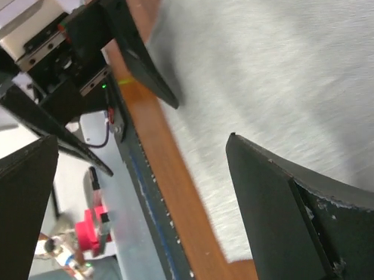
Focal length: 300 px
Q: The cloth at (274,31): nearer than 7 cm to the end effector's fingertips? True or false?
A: false
